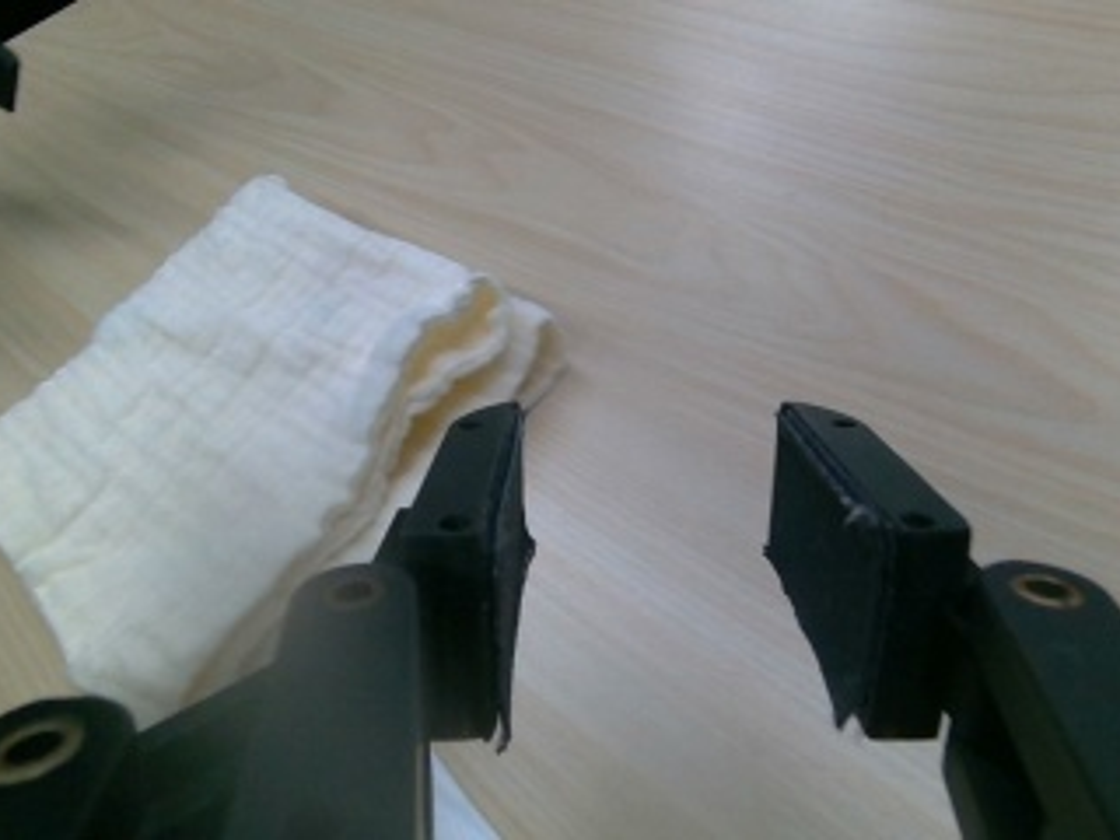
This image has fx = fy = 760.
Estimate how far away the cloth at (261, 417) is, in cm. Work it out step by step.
Physical span ~ 13.2 cm
Edges: (44, 614), (439, 257)
Apparent span = sqrt((439 - 44)**2 + (614 - 257)**2) = 532 px
Depth = focal length * physical span / apparent span = 760 * 13.2 / 532 = 18.9 cm
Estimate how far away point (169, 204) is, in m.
0.32
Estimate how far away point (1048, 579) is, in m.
0.07
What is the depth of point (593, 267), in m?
0.24
